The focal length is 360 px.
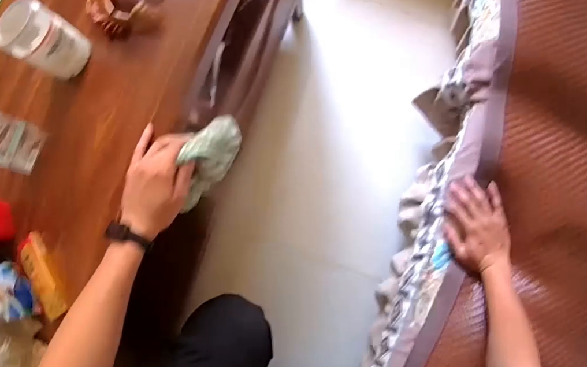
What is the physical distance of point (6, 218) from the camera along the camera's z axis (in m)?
0.433

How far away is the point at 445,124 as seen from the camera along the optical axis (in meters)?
0.772

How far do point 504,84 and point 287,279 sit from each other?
705 millimetres

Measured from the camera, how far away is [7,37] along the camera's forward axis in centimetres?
34.7

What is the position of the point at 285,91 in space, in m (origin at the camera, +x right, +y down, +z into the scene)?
(-0.017, -0.266, 1.009)

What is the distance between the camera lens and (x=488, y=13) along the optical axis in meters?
0.616

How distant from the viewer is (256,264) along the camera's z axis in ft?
2.960

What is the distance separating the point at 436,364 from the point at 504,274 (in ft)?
0.627

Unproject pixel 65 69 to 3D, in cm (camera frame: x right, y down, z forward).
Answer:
(-34.6, -19.2, 45.3)

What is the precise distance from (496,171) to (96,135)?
67.7 cm

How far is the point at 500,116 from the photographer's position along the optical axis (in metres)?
0.562

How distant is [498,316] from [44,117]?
31.74 inches

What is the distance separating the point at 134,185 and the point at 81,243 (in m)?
0.154

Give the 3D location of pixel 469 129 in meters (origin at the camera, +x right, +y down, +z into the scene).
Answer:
(0.347, -0.111, 0.634)

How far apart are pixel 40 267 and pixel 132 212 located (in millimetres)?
202

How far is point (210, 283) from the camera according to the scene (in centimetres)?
82.0

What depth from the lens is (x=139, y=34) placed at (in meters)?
0.505

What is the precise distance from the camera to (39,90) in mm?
517
